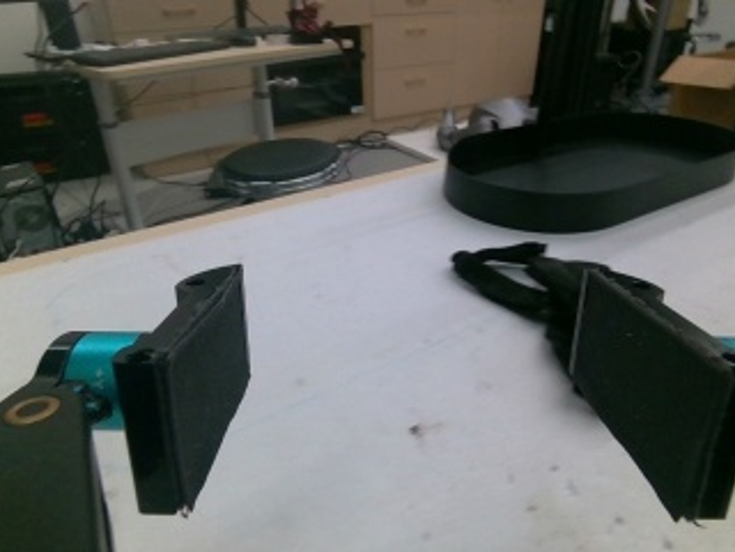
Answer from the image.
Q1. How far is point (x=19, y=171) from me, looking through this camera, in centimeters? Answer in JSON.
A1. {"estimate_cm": 148}

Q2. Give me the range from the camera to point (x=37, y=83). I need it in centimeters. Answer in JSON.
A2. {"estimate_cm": 214}

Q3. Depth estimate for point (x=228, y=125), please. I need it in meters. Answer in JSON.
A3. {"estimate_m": 1.85}

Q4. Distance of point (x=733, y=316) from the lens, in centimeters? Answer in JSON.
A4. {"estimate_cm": 26}

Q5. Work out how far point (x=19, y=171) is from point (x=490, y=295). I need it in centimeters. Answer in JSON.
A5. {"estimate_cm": 167}

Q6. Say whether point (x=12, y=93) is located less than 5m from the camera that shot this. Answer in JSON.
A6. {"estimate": true}

